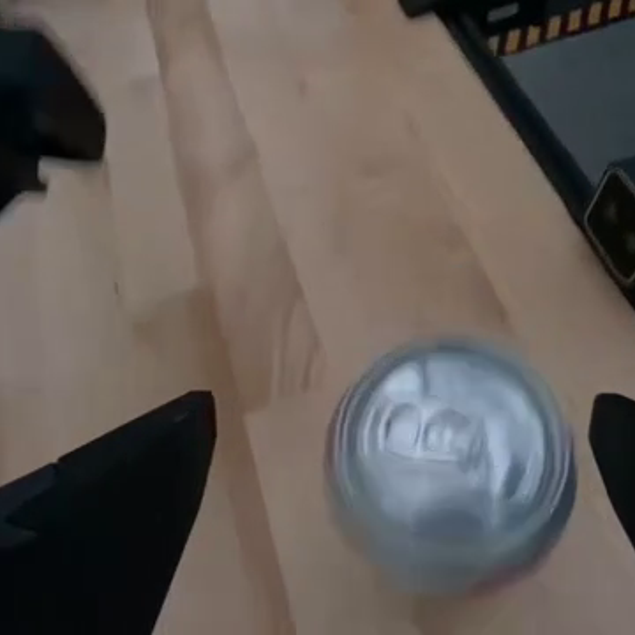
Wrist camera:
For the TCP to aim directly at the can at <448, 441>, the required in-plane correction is 0.012 m right and 0.018 m down.
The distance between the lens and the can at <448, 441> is 0.136 m.
